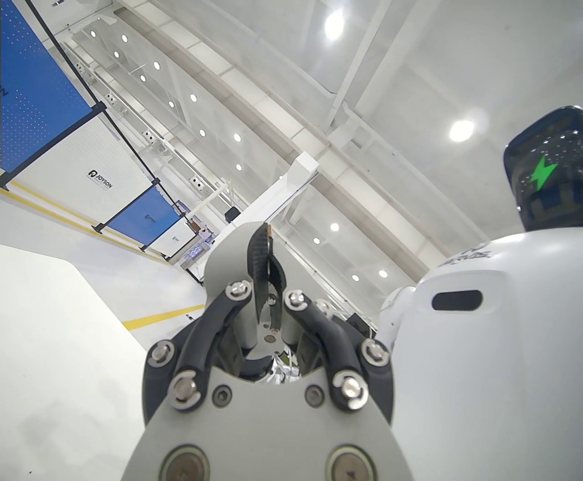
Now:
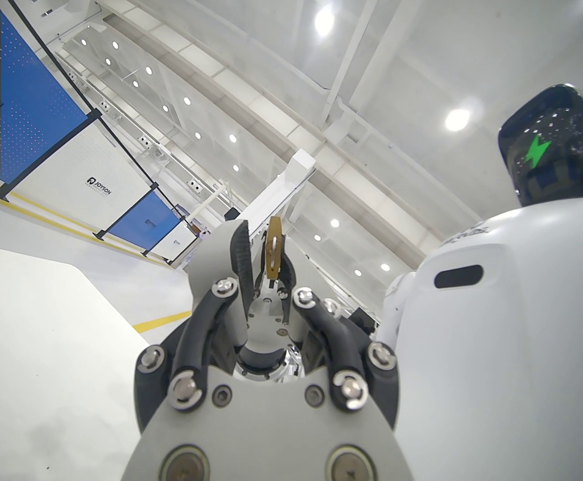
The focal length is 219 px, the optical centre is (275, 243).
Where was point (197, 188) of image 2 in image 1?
[199, 185]
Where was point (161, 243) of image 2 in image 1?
[160, 238]
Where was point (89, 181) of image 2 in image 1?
[90, 174]
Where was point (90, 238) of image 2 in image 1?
[89, 231]
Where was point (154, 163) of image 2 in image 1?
[157, 158]
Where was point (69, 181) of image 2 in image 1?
[71, 173]
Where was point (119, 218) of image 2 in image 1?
[119, 212]
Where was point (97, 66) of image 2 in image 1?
[105, 58]
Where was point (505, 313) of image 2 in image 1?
[502, 344]
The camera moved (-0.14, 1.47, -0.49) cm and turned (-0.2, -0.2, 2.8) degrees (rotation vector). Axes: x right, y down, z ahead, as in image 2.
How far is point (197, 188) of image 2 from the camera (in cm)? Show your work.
Same point in image 1: (199, 185)
Lens distortion: small
Corrected for the turn = (199, 185) rotated by (0.2, 0.2, -2.8) degrees = (197, 188)
Disparity in x = 197 - 197 = 0 px, too small to triangulate
Estimated depth ≈ 690.4 cm
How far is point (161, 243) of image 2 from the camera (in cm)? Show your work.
Same point in image 1: (160, 238)
Lens distortion: small
Corrected for the turn = (160, 238) rotated by (0.2, 0.2, -2.8) degrees = (161, 243)
Disparity in x = 161 - 161 = 0 px, too small to triangulate
Estimated depth ≈ 447.5 cm
